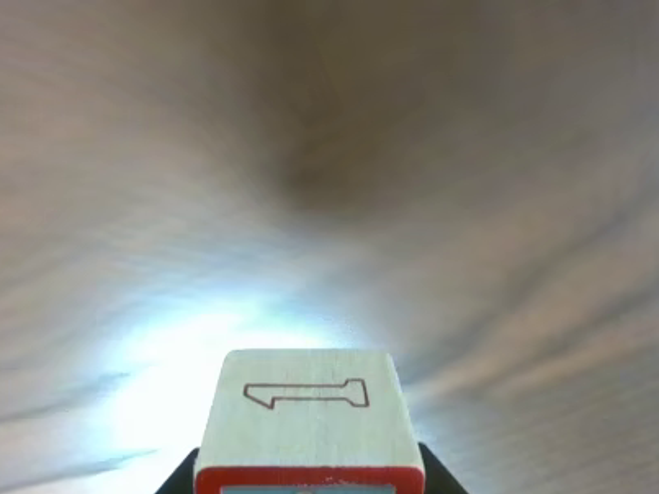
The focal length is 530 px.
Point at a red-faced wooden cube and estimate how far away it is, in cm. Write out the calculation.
Location: (311, 475)
Opposite edges: (195, 469), (422, 469)
Span in the image = 422 − 195 = 227 px
True span ≈ 2.9 cm
Depth = focal length × true span / span in the image = 530 × 2.9 / 227 = 6.8 cm
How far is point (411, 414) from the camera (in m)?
0.164
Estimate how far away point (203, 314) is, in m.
0.152
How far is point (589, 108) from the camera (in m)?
0.132
